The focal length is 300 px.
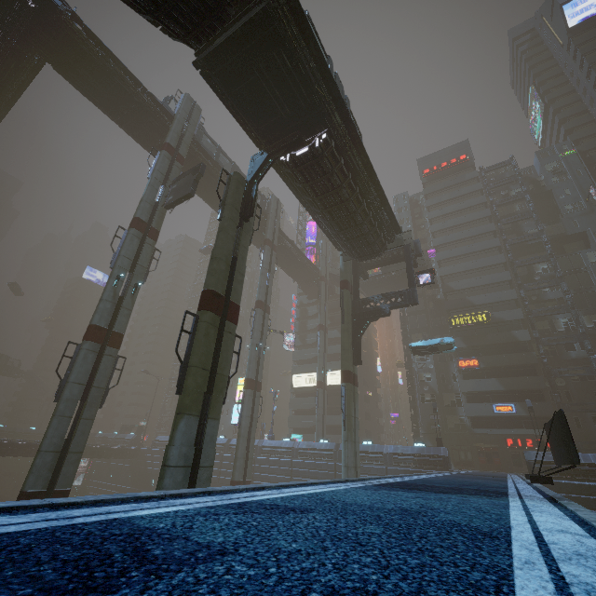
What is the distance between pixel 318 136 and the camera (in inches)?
677

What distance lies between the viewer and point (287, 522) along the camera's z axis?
2.71 m

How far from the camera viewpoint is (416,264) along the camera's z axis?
30.6 m

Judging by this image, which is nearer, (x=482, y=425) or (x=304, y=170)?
(x=304, y=170)

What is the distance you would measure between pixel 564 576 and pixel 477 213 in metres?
57.0

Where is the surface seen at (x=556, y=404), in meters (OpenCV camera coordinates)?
(30.16, 12.45, 34.78)

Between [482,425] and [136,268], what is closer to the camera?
[136,268]

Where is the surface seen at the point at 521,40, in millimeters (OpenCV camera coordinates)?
(49069, -56650, 65562)

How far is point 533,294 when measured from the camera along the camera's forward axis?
140 feet

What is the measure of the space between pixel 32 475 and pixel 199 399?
36.6 ft

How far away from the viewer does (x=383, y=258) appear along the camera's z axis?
1270 inches

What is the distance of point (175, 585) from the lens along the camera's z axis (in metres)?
1.36

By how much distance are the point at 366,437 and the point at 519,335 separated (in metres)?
29.0

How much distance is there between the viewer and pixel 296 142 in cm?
1686

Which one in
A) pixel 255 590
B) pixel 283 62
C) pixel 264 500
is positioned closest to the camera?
pixel 255 590

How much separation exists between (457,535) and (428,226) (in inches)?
2347

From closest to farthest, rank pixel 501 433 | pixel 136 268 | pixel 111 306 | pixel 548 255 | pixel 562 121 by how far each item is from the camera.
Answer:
pixel 111 306 < pixel 136 268 < pixel 501 433 < pixel 548 255 < pixel 562 121

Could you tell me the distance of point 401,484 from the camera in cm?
778

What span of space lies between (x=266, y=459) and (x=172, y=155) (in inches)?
1473

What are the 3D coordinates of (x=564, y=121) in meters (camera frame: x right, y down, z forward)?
(47.93, -31.70, 53.53)

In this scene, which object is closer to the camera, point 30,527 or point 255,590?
point 255,590

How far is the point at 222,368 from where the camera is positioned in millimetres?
13469

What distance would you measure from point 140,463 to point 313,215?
53.1m
